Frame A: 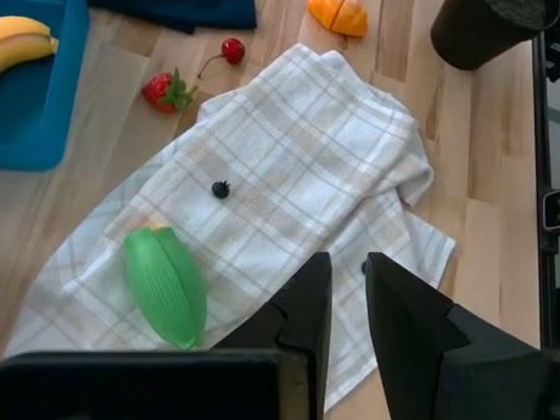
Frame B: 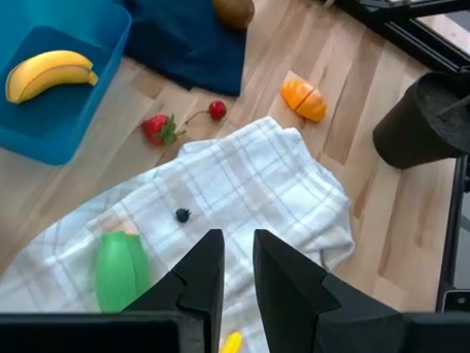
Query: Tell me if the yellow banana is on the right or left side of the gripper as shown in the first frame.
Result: left
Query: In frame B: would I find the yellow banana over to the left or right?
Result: left
